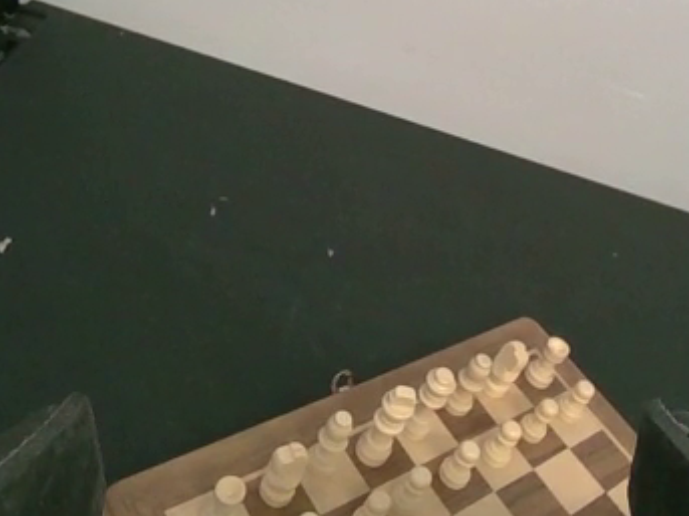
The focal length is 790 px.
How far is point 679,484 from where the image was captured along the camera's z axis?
83mm

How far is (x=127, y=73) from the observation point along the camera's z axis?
0.628 metres

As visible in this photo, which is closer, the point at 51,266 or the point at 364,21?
the point at 51,266

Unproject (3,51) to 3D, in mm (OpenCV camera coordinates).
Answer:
(-273, -165, 620)

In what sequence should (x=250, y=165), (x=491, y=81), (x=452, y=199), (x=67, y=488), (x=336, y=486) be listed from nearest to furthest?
(x=67, y=488) < (x=336, y=486) < (x=250, y=165) < (x=452, y=199) < (x=491, y=81)

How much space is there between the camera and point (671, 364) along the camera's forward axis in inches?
22.32

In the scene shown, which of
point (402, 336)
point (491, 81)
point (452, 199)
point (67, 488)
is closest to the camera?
point (67, 488)

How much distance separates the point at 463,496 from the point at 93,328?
22.0 cm

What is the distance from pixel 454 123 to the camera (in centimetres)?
71.8

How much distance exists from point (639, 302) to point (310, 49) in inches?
13.66

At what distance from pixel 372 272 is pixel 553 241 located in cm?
17.2

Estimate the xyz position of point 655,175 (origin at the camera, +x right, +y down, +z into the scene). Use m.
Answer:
(0.293, -0.078, 0.730)

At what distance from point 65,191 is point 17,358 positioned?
5.27 inches

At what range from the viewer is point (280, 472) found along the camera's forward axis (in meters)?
0.362

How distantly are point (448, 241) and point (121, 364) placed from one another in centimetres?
26.2

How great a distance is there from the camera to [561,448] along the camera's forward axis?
0.452 meters

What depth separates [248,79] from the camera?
674 millimetres

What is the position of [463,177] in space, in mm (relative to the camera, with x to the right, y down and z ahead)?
(100, -68, 657)

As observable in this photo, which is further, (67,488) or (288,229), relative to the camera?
(288,229)

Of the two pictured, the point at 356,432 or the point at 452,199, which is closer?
the point at 356,432

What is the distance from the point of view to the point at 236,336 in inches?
18.66

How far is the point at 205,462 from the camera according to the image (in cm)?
38.6

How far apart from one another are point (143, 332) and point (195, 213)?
10.8cm
